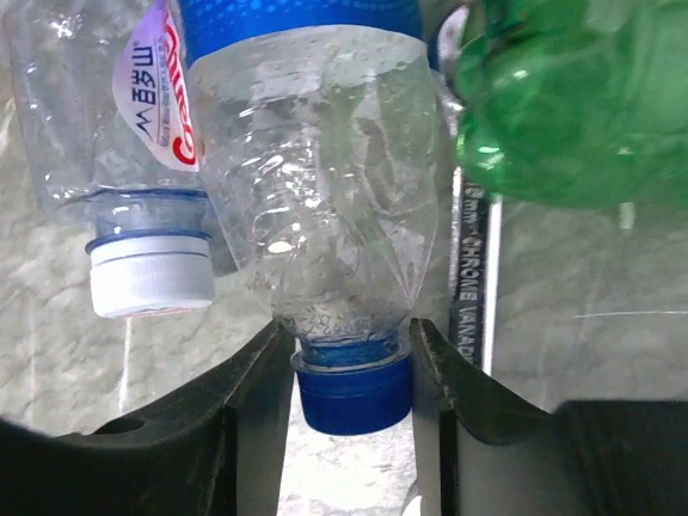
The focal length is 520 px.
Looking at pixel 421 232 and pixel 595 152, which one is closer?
pixel 595 152

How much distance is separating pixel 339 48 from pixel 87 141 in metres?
0.077

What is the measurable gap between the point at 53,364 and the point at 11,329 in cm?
2.2

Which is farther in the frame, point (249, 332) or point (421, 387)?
point (249, 332)

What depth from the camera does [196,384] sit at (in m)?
0.096

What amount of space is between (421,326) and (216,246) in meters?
0.076

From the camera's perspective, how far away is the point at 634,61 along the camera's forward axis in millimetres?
80

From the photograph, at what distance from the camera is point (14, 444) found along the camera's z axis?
0.125ft

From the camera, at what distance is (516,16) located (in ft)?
0.297

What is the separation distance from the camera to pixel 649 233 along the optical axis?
0.450ft

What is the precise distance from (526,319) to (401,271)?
49 mm

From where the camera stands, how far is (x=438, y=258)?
15.4 cm

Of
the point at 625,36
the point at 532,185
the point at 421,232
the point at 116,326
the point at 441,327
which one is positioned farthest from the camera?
the point at 116,326

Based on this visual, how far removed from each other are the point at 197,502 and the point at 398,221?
75 millimetres

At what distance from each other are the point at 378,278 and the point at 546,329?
0.195 ft

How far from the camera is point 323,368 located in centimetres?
12.6

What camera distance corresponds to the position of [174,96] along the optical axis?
14.2 centimetres

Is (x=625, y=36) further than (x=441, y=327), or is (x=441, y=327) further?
(x=441, y=327)

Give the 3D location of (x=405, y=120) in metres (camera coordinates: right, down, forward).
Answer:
(0.014, -0.032, 0.118)

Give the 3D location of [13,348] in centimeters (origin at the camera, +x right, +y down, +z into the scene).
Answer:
(-12.6, 3.5, 20.4)

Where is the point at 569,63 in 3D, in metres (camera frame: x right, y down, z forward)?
(0.038, -0.032, 0.084)

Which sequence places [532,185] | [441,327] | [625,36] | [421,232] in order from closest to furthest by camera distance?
[625,36]
[532,185]
[421,232]
[441,327]

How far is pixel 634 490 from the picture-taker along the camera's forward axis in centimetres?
2.9
